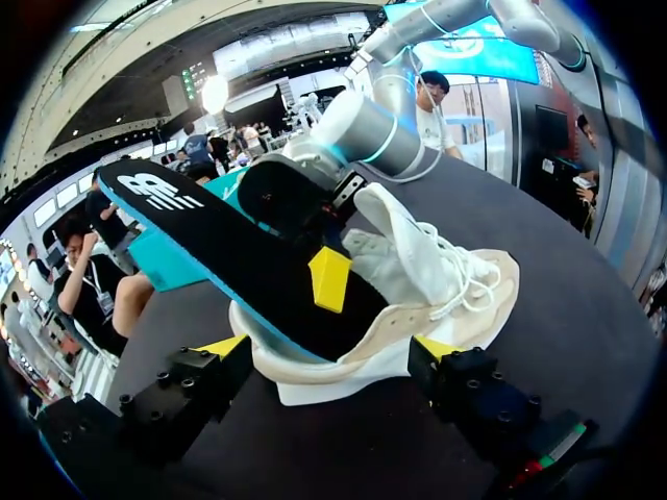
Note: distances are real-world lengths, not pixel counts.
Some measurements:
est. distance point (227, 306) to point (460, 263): 32.9 cm
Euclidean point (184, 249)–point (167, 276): 41.3 cm
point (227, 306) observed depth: 32.4 cm
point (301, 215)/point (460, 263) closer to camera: Point (460, 263)
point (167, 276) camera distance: 38.8 cm
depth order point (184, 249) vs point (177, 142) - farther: Point (177, 142)
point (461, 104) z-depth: 255.4 cm
